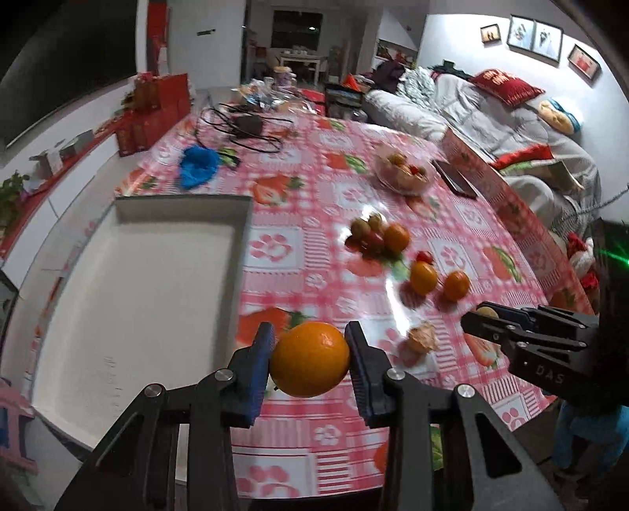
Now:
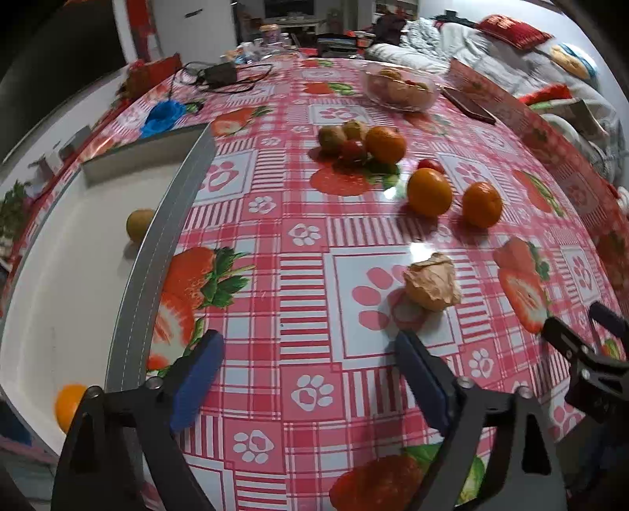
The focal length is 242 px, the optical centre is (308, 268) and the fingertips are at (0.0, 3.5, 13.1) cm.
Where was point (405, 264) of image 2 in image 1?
[407, 326]
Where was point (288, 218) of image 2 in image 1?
[335, 293]
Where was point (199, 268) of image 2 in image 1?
[279, 324]
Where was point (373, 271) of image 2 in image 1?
[388, 330]
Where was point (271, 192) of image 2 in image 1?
[320, 270]
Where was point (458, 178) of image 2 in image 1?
[441, 261]
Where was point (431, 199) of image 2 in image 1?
[424, 284]
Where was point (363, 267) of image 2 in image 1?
[383, 327]
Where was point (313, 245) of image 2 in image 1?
[352, 312]
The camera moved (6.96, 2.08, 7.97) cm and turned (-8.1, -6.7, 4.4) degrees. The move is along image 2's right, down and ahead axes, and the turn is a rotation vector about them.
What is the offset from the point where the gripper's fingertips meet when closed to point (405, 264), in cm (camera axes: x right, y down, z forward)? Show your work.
Same point in image 1: (407, 326)
Lens distortion: too large to triangulate
Estimated depth ≈ 14.0 cm
Right of the camera ≈ 5.9 cm
Down from the camera ≈ -0.2 cm
Offset = (right, down, depth) - fingertips = (5.9, -0.2, 14.0) - (0.0, 3.5, 13.1) = (5.9, -3.7, 0.9) cm
Between the fingers? no
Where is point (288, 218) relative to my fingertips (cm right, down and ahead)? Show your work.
Same point in image 1: (335, 293)
Lens distortion: small
Without the rotation = (335, 293) rotated by (8.1, 6.7, -4.4) degrees = (365, 256)
Parallax in x = 365 - 288 = 77 px
Pixels from centre = 365 - 308 = 57 px
Depth = (focal length × move right - pixels from centre × move ahead) / parallax = (242 × 6.96 - 57 × 7.97) / 77 = (1684.32 - 454.29) / 77 = 1230.03 / 77 = 16.0 cm
Right of the camera = (x - centre x) × depth / focal length = (288 - 308) × 16.0 / 242 = -1.3 cm
Down from the camera = (y - centre y) × depth / focal length = (218 - 268) × 16.0 / 242 = -3.3 cm
Offset = (right, down, depth) - fingertips = (-1.3, -3.3, 16.0) - (0.0, 3.5, 13.1) = (-1.3, -6.8, 2.9) cm
Between the fingers? no
